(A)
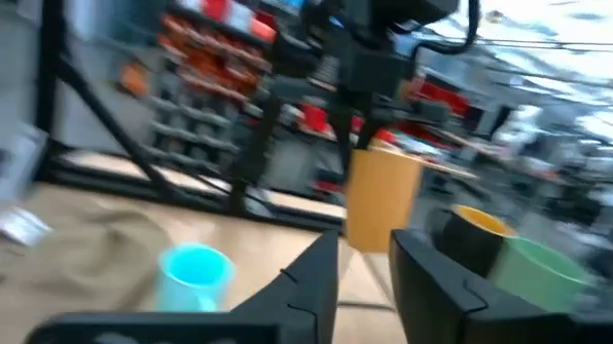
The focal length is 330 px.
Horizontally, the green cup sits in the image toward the right.
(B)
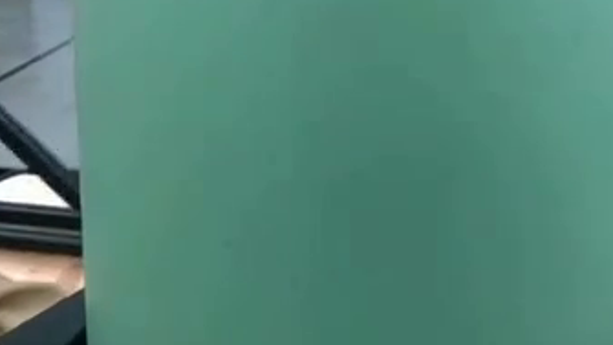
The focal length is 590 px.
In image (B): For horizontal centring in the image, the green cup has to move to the left.
